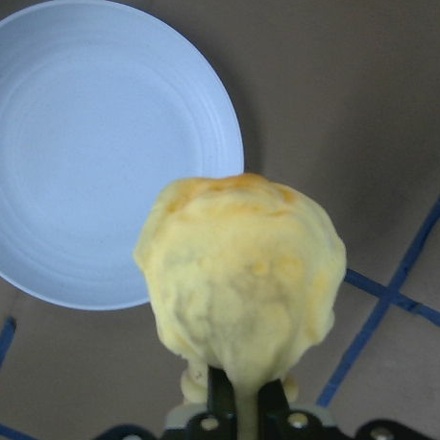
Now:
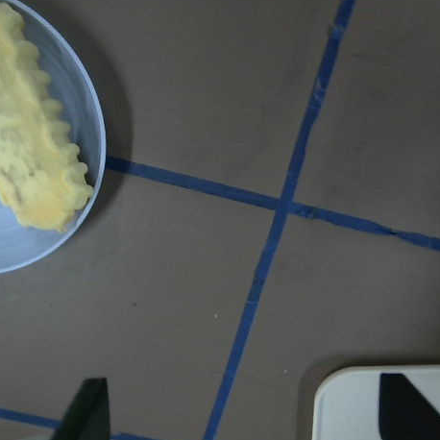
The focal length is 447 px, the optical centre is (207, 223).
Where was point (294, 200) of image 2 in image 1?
[400, 291]
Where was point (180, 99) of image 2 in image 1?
[312, 170]
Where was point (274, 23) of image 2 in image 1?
[423, 116]
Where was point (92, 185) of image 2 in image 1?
hidden
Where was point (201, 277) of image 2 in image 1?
hidden
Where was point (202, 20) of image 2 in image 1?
[353, 99]
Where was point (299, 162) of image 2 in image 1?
[414, 255]
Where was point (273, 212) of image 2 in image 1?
[377, 299]
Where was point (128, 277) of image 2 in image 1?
hidden
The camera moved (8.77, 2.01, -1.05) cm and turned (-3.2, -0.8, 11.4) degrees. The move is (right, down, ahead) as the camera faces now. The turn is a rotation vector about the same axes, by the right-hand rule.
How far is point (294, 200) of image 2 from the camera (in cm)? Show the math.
In image 1: (400, 291)
Lens distortion: small
Without the rotation = (400, 291) rotated by (3.2, 0.8, -11.4) degrees = (414, 226)
Disparity in x = 414 - 294 = 120 px
Pixels from centre = 414 - 207 = 207 px
Depth = (focal length * move right - pixels from centre * move ahead) / disparity = (447 * 8.77 - 207 * (-1.05)) / 120 = (3920.19 - (-217.35)) / 120 = 4137.54 / 120 = 34.5 cm
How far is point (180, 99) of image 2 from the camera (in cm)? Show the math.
In image 1: (312, 170)
Lens distortion: small
Without the rotation = (312, 170) rotated by (3.2, 0.8, -11.4) degrees = (304, 124)
Disparity in x = 304 - 180 = 124 px
Pixels from centre = 304 - 207 = 97 px
Depth = (focal length * move right - pixels from centre * move ahead) / disparity = (447 * 8.77 - 97 * (-1.05)) / 124 = (3920.19 - (-101.85)) / 124 = 4022.04 / 124 = 32.4 cm
